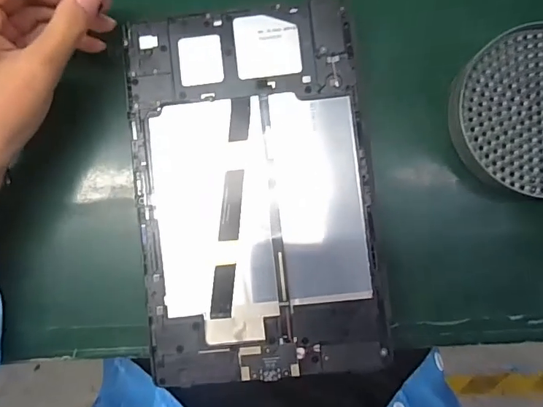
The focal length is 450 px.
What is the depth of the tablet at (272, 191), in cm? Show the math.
Edges: (243, 9), (280, 380)
Actual span ≈ 24.2 cm
Apparent span = √((280 - 243)² + (380 - 9)²) = 373 px
Distance = focal length × actual span / apparent span = 450 × 24.2 / 373 = 29.2 cm
